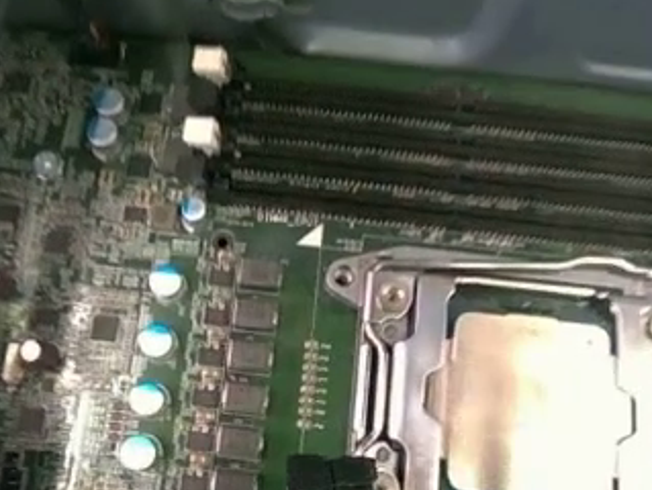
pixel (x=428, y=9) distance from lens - 0.210 metres
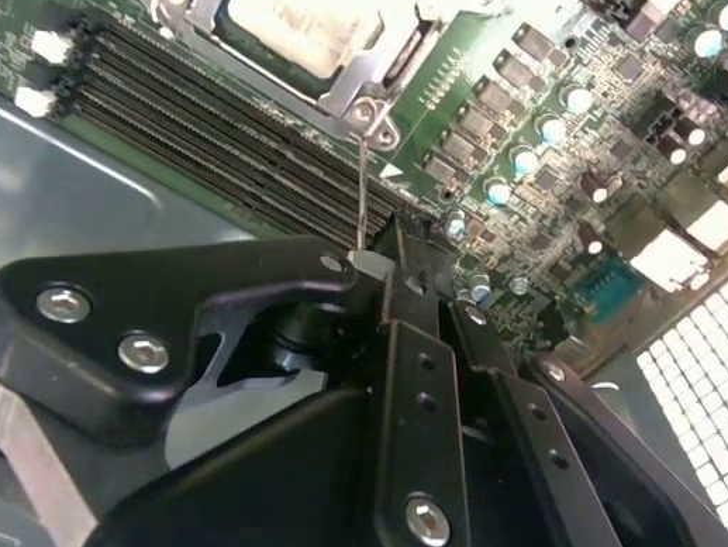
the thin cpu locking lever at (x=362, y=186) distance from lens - 0.209 metres
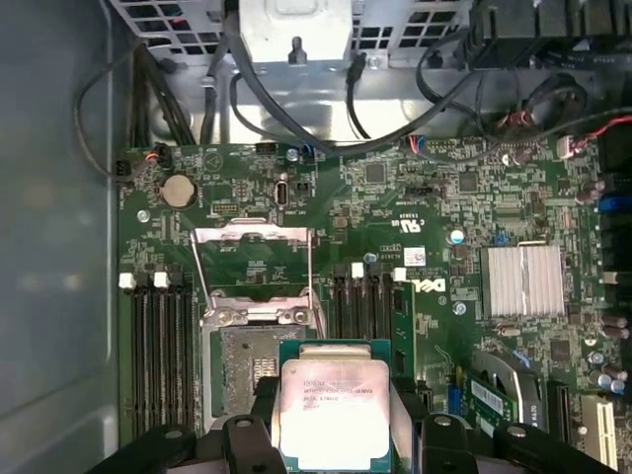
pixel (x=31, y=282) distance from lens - 0.172 metres
